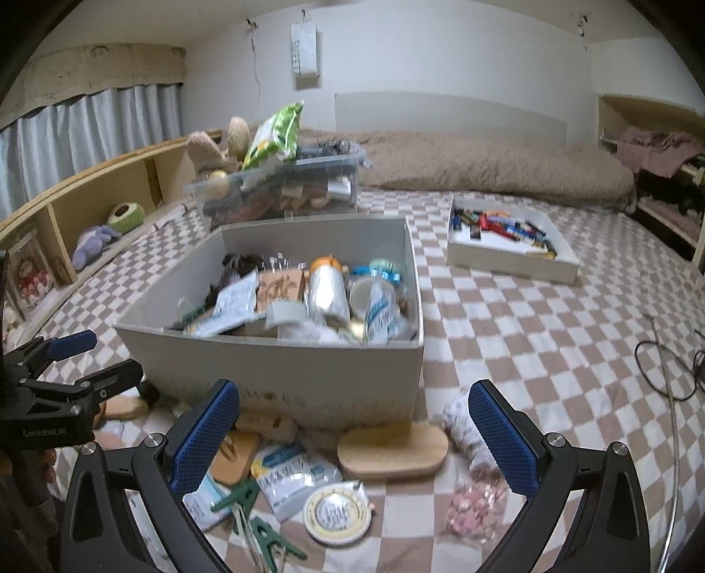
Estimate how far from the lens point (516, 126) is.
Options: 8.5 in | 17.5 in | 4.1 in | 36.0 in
36.0 in
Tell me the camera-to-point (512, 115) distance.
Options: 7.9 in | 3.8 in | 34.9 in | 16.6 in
34.9 in
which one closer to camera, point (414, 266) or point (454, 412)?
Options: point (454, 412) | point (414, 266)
point (454, 412)
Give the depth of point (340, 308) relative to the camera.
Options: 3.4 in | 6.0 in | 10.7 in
10.7 in
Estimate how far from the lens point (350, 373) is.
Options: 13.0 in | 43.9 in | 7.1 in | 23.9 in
7.1 in
